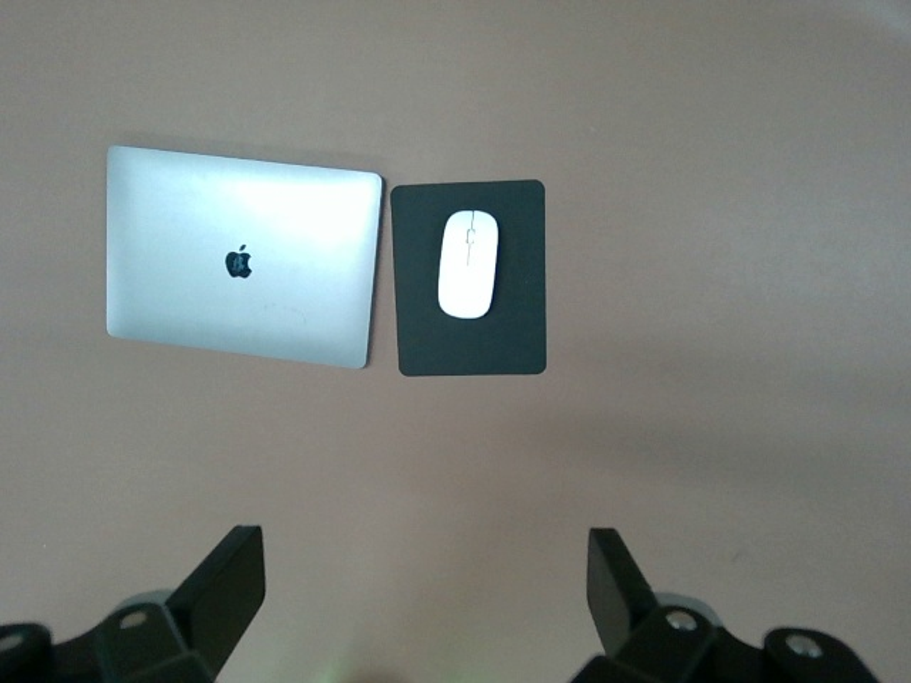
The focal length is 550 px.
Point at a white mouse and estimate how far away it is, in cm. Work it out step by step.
Pixel: (473, 234)
Endpoints: (463, 318), (472, 210)
Apparent span = √((472 − 463)² + (318 − 210)²) = 108 px
Physical span ≈ 11.4 cm
Depth = focal length × physical span ÷ apparent span = 550 × 11.4 ÷ 108 = 58.1 cm
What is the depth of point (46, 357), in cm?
64.5
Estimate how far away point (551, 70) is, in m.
0.562
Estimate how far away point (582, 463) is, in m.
0.626
